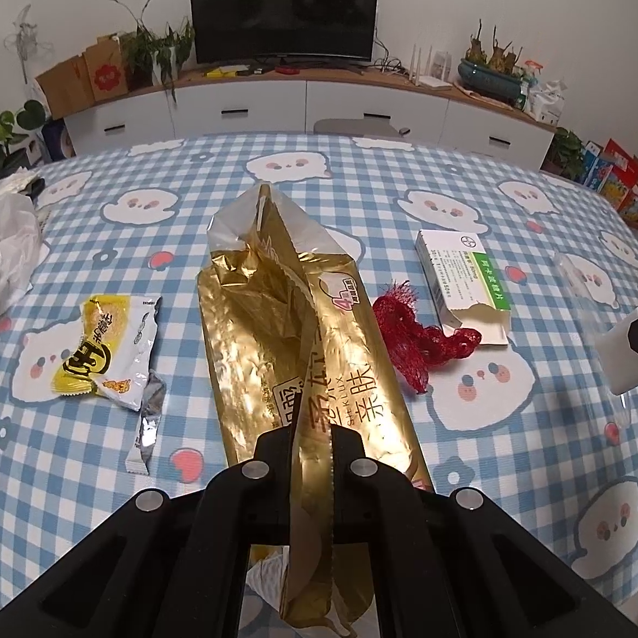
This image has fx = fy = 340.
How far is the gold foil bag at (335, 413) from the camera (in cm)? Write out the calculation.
Real size ≈ 7.9 cm
Endpoints: (223, 434), (403, 401)
Apparent size = √((403 − 223)² + (434 − 401)²) = 183 px
Depth = focal length × real size ÷ apparent size = 340 × 7.9 ÷ 183 = 14.7 cm
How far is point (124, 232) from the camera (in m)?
0.308
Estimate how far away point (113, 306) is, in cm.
23.9
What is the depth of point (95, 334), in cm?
21.8
